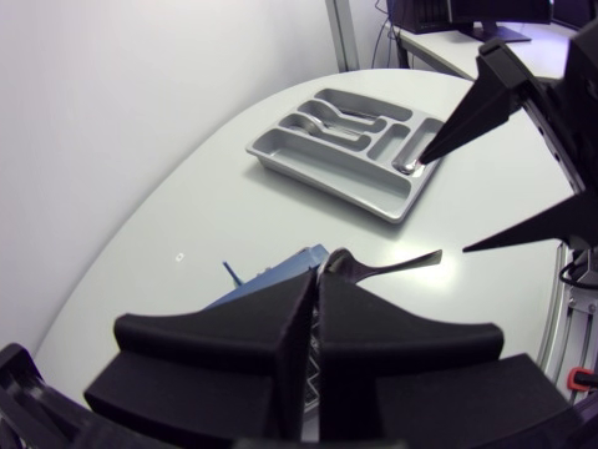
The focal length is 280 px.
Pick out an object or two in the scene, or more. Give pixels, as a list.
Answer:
- metal spoon [353, 267]
- organizer [312, 168]

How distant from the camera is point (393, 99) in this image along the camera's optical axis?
0.661m

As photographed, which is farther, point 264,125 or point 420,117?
point 264,125

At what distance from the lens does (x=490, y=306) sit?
312 millimetres

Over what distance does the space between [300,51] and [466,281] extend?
989 mm

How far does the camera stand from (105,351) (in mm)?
433

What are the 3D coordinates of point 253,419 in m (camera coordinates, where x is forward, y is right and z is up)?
(0.032, -0.007, -0.027)

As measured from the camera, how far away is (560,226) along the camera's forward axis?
0.102 metres

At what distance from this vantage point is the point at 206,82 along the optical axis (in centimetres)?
71.3

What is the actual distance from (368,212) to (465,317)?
0.236 m

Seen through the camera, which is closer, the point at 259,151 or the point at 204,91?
the point at 259,151

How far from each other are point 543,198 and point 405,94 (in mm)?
458

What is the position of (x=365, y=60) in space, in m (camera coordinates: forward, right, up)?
(1.169, 0.311, 0.788)

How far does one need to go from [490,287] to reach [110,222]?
2.742 feet

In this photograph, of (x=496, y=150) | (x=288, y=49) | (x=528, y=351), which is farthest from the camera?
(x=288, y=49)

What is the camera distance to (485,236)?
37.4cm

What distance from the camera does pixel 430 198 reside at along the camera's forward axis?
44.7 centimetres

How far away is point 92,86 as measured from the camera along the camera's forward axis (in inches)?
18.32
